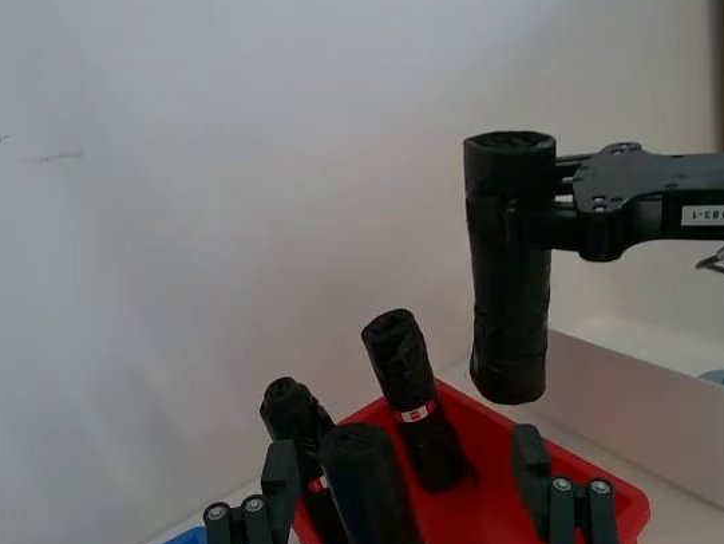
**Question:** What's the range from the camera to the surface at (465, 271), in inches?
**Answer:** approximately 24.1 inches

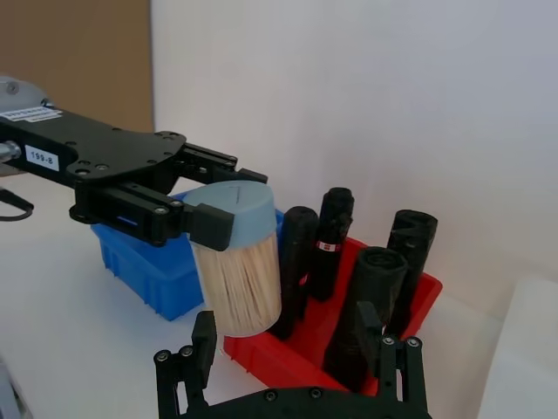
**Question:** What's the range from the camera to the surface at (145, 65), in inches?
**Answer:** approximately 32.2 inches

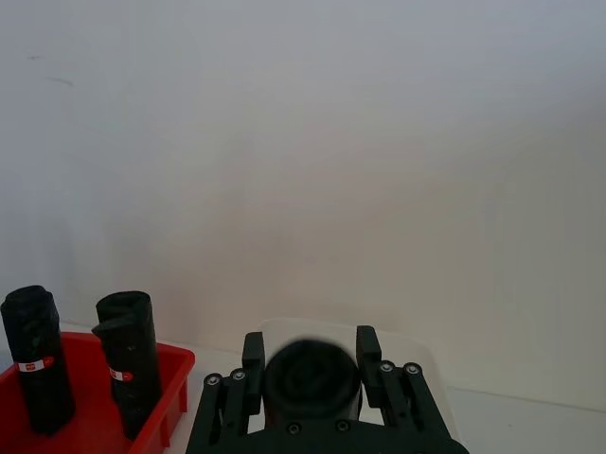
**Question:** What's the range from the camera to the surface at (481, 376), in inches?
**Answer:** approximately 18.9 inches

